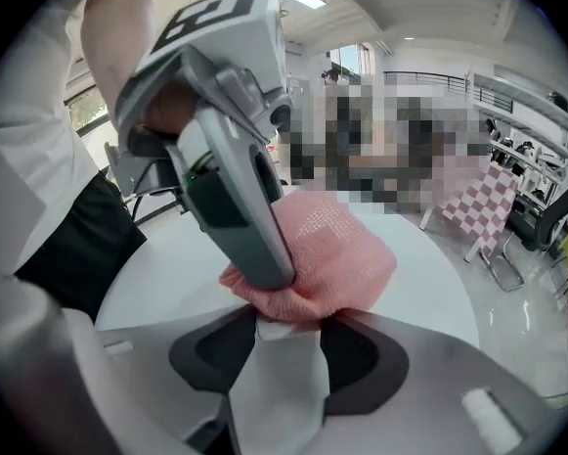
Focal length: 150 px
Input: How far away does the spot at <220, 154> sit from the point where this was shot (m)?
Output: About 0.071 meters.
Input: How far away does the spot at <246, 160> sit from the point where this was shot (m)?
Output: About 0.088 meters.
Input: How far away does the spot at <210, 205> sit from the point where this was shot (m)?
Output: About 0.081 meters.
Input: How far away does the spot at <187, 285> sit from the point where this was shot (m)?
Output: About 0.149 meters.
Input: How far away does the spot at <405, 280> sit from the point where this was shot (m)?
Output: About 0.116 meters.
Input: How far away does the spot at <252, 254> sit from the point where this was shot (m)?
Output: About 0.093 meters.
